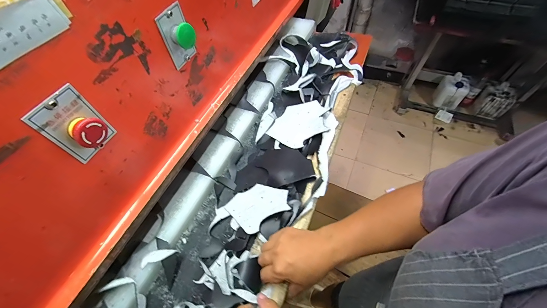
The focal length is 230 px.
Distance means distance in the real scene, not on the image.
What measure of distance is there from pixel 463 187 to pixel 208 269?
40.8 centimetres

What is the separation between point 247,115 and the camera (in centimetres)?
61.2

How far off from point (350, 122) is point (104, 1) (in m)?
1.903

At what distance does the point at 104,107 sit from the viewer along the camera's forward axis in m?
0.317

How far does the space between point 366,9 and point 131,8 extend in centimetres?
201.5

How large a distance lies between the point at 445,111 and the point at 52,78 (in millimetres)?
2200

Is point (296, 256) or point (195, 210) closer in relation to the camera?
point (296, 256)

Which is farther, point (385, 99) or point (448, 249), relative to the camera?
point (385, 99)

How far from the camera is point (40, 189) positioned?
0.279 m

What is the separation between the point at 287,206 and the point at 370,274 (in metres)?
0.291

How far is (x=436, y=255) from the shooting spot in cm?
22.2

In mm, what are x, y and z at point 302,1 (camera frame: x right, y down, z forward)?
(107, -568, 864)

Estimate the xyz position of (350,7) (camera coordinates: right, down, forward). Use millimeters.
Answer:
(596, -1137, 1803)

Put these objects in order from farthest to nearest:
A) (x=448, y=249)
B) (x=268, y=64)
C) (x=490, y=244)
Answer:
(x=268, y=64) → (x=448, y=249) → (x=490, y=244)

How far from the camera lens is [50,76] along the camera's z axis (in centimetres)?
25.2

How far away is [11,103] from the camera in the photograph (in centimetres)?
23.0

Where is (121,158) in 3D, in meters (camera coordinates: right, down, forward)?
(-0.240, 0.008, 0.368)

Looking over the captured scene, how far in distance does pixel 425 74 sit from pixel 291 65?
63.37 inches

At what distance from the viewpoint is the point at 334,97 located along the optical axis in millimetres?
633

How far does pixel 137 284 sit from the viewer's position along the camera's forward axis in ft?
1.299

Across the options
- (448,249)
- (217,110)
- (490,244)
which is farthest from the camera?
(217,110)

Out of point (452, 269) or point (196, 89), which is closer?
point (452, 269)

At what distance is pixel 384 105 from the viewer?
199.1 centimetres
